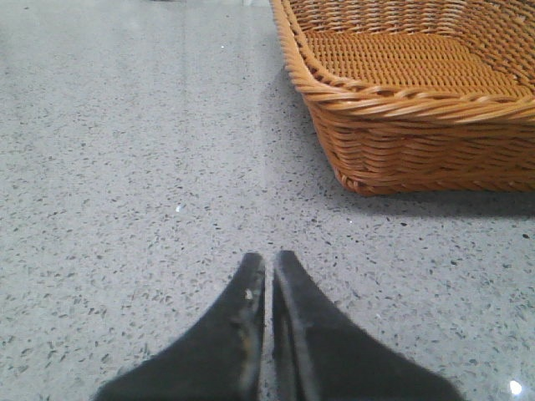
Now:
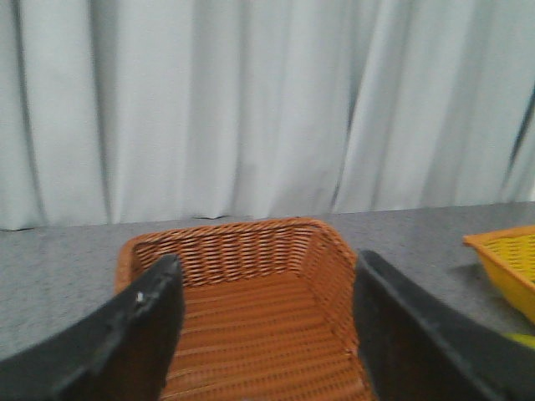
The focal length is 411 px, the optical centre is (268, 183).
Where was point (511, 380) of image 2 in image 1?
on the gripper
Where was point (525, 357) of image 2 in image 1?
on the gripper
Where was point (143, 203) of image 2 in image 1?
out of view
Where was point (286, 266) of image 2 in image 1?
[435, 29]
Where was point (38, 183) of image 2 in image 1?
out of view
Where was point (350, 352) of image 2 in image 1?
[515, 80]
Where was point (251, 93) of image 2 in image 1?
out of view
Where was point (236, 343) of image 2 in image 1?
[383, 65]
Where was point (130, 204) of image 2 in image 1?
out of view
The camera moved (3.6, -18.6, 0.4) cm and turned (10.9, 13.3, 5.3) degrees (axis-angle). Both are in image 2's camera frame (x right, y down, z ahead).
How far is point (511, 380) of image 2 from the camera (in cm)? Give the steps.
In image 1: it moves with the camera, so can't triangulate
Depth: about 5.6 cm
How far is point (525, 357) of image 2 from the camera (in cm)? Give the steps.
In image 1: it moves with the camera, so can't triangulate
Depth: about 6.5 cm
